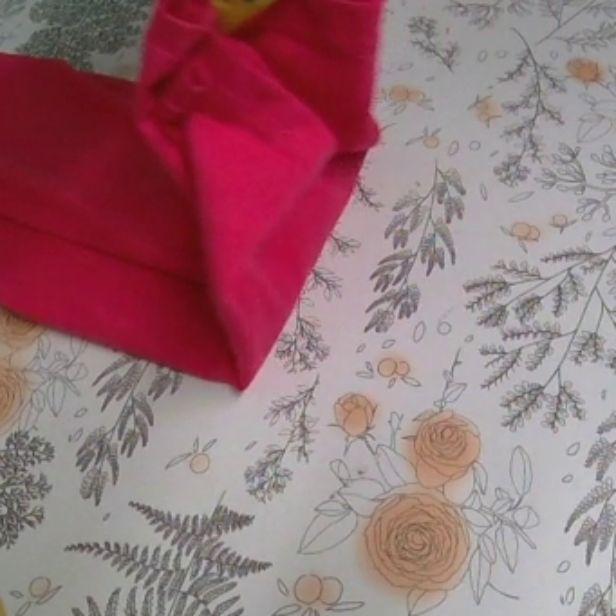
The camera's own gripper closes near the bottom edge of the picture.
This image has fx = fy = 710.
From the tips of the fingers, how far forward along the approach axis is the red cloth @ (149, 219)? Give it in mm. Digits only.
258
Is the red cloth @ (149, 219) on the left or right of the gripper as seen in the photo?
left
